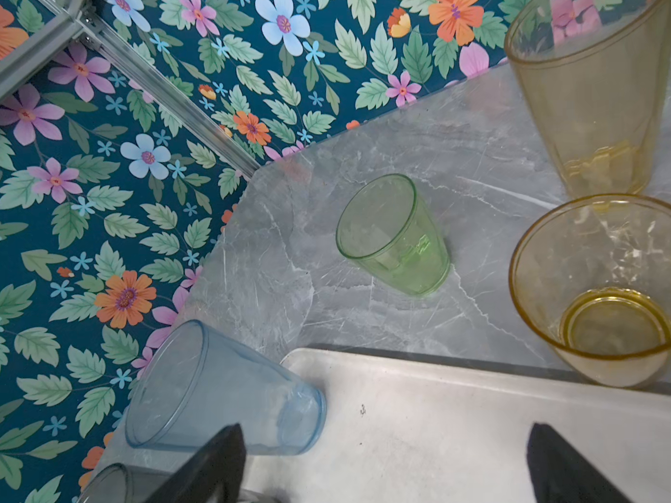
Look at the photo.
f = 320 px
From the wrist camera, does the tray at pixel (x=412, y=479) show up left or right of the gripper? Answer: Right, that's it.
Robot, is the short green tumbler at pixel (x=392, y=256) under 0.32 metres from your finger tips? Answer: Yes.
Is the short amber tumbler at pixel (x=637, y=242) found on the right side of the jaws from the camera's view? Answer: Yes.
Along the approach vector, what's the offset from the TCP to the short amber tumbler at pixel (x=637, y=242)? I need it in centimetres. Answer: The short amber tumbler at pixel (x=637, y=242) is 10 centimetres ahead.
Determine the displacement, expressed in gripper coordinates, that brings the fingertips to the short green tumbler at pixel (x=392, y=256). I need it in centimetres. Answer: The hand-frame displacement from the fingertips to the short green tumbler at pixel (x=392, y=256) is 1 centimetre right, 3 centimetres down and 17 centimetres forward.
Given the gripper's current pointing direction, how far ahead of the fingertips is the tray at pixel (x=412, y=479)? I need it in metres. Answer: Something like 0.08 metres.
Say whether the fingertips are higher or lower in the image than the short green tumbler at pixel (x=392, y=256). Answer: The fingertips are lower in the image.
